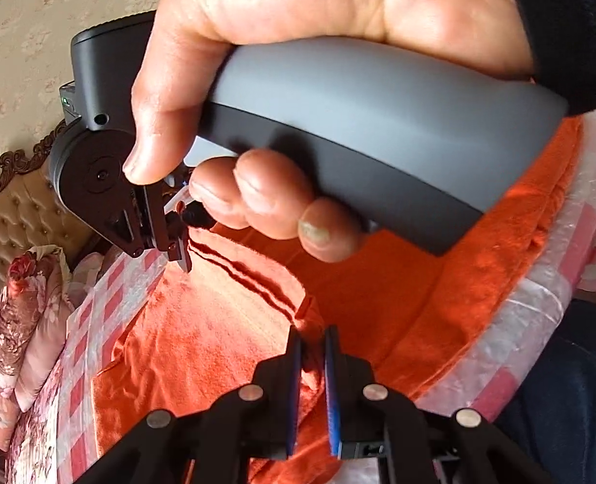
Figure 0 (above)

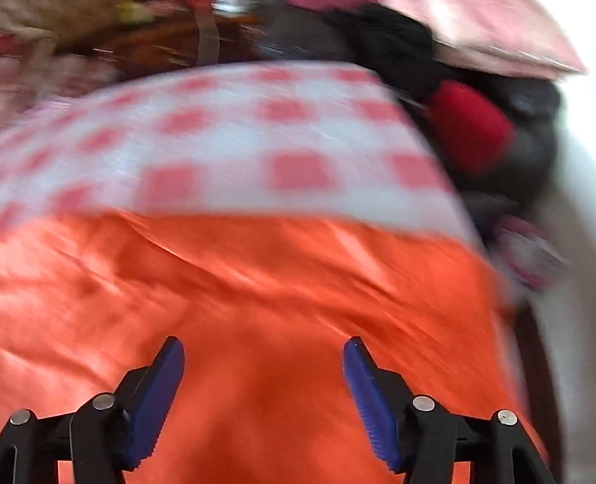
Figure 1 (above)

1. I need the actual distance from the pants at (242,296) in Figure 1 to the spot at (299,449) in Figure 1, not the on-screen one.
Just about 8.7cm.
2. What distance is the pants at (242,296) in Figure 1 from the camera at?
Looks like 16.3cm.
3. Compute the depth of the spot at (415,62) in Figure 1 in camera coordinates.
The spot at (415,62) in Figure 1 sits about 55.5cm away.
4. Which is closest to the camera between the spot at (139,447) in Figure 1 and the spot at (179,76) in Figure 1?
The spot at (139,447) in Figure 1 is closer.
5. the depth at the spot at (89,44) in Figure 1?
Its depth is about 93.1cm.
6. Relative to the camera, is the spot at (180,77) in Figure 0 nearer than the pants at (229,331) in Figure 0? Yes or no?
Yes
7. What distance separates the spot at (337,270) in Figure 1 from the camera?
17.1cm from the camera.
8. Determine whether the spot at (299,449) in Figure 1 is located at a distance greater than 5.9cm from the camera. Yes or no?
Yes
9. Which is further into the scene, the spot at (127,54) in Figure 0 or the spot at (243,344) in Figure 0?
That's the spot at (243,344) in Figure 0.
